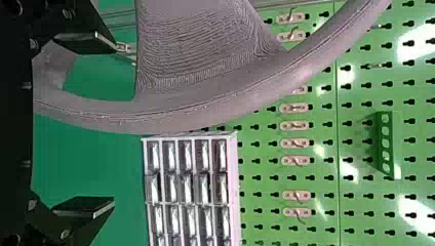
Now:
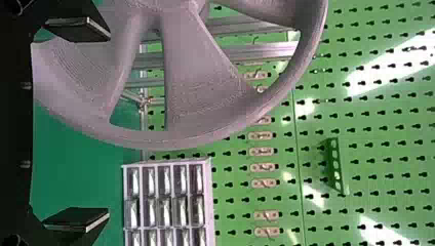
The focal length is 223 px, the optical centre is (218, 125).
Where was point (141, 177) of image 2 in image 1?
[161, 152]
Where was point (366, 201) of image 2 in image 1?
[420, 187]
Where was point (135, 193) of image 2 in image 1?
[156, 167]
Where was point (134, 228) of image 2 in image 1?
[156, 202]
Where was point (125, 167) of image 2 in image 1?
[145, 140]
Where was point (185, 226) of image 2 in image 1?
[207, 204]
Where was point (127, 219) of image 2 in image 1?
[148, 194]
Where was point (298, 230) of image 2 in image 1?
[332, 213]
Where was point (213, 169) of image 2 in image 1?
[239, 144]
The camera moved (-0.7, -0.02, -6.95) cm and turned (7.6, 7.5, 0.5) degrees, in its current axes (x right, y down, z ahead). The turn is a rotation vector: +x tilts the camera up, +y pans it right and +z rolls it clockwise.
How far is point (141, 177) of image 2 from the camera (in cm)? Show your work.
Same point in image 1: (161, 152)
Lens distortion: small
With the camera's turn undone = (161, 152) rotated by (-7.6, -7.5, -0.5) degrees = (127, 185)
Disparity in x = 127 − 141 = -14 px
Pixels from centre = 127 − 218 = -91 px
Depth = (focal length × move right − pixels from centre × move ahead) / disparity = (223 × (-0.7) − (-91) × (-6.95)) / (-14) = (-156.1 − 632.45) / (-14) = -788.55 / (-14) = 56.3 cm
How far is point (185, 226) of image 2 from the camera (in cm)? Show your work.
Same point in image 1: (207, 204)
Lens distortion: small
With the camera's turn undone = (207, 204) rotated by (-7.6, -7.5, -0.5) degrees = (177, 241)
Disparity in y = 241 − 226 = 15 px
Pixels from centre = 241 − 125 = 116 px
Depth = (focal length × move down − pixels from centre × move ahead) / disparity = (223 × (-0.02) − 116 × (-6.95)) / 15 = (-4.46 − (-806.2)) / 15 = 801.74 / 15 = 53.4 cm
